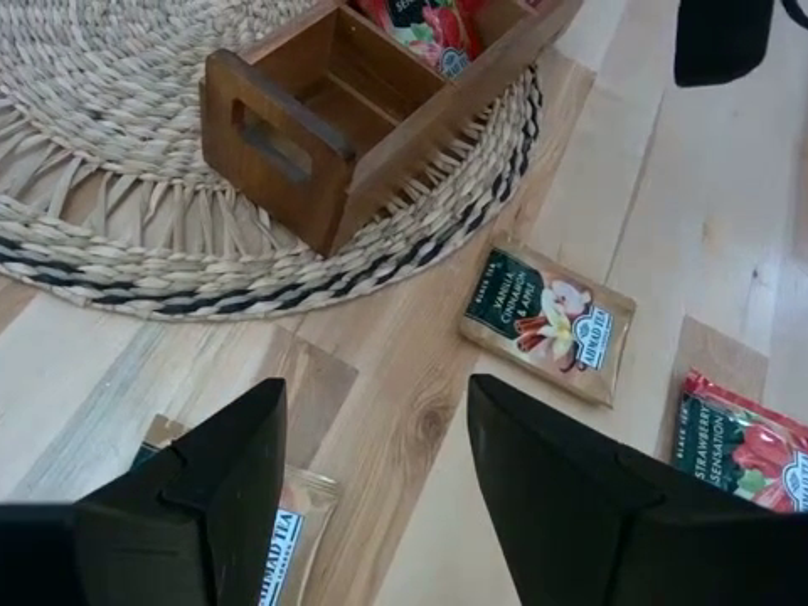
How far off is the red strawberry tea sachet at pixel (744,448) from the hand's fingertips (centimeters)? 22.4 cm
